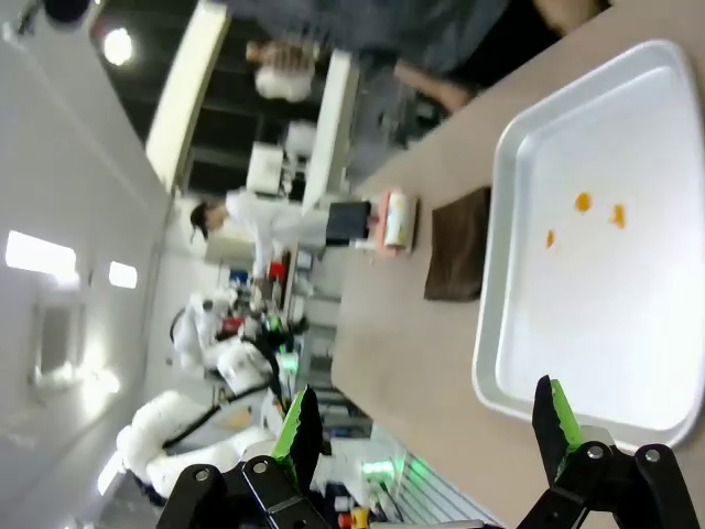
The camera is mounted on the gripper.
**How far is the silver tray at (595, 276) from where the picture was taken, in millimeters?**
That's 333 mm.

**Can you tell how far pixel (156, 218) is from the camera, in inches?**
I'd say 197.2 in.

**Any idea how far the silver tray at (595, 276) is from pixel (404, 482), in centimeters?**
Somewhere around 72.8 cm.

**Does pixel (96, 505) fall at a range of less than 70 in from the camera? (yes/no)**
No.

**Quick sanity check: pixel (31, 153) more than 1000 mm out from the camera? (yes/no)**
Yes.

